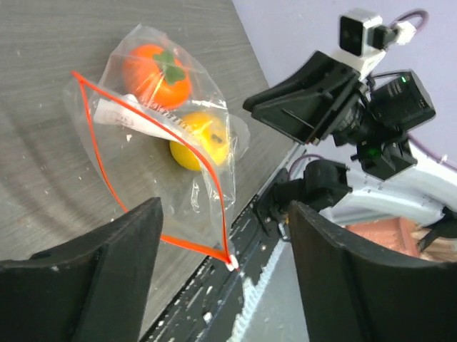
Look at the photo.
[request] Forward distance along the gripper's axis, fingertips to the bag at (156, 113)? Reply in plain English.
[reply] 0.111 metres or so.
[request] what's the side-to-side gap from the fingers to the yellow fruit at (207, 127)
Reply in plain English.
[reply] 0.023 metres left to line up with the yellow fruit at (207, 127).
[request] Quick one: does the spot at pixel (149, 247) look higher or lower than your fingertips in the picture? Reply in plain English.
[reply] The spot at pixel (149, 247) is lower in the picture.
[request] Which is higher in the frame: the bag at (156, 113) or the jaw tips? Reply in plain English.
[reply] In the frame, the bag at (156, 113) appears higher than the jaw tips.
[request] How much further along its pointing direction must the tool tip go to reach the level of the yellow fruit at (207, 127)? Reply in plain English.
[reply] Around 0.169 metres to go.
